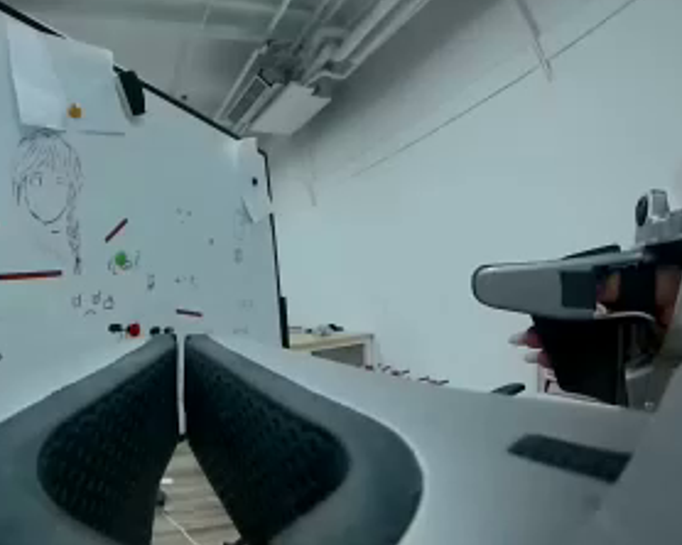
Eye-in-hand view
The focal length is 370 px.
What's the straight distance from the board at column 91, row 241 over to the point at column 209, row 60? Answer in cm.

332.9 cm

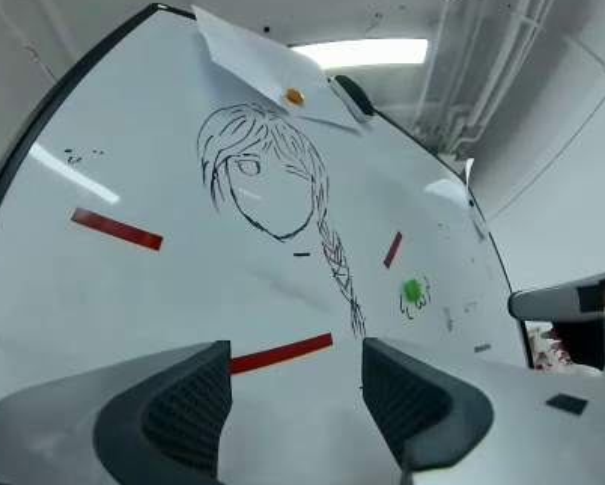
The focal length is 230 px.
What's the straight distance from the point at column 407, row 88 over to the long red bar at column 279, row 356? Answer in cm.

298.9 cm

